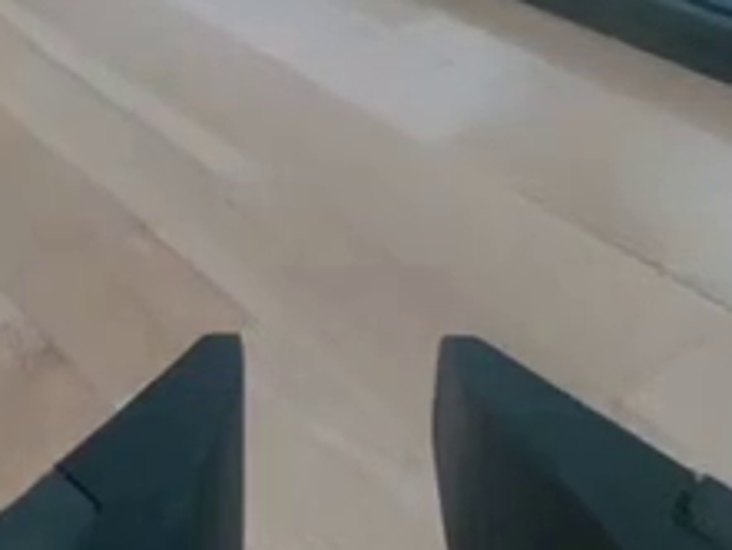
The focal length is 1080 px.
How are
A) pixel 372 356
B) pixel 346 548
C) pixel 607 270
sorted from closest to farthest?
pixel 346 548 → pixel 372 356 → pixel 607 270

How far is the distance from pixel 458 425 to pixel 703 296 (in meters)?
0.219

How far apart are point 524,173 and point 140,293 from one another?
0.128 metres

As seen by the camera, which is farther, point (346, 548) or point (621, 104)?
point (621, 104)

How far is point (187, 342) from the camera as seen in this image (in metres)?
0.289

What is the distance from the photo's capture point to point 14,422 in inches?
10.46

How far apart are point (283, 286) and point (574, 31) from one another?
0.180 meters

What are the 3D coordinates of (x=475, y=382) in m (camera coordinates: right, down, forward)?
(0.009, 0.009, 0.095)

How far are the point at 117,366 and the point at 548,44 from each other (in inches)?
8.58

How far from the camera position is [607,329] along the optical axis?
0.292 m

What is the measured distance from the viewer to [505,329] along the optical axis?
29.2 cm

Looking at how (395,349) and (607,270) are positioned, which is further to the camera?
(607,270)

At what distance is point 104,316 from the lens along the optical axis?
297 millimetres

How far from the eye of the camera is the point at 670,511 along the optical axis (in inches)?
2.86

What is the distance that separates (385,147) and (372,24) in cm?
8.8

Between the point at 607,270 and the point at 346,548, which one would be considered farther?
the point at 607,270

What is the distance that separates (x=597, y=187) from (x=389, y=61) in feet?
0.336

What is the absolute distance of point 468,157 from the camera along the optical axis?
355 mm

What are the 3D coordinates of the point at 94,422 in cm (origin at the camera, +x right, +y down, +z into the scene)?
(-6.9, 3.7, 26.6)

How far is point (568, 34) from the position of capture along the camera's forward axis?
41.7 centimetres

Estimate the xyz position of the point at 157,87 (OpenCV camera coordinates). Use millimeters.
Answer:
(-78, -70, 391)

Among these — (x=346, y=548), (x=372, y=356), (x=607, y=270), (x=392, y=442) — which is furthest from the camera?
(x=607, y=270)

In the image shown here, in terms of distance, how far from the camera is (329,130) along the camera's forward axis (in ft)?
1.208
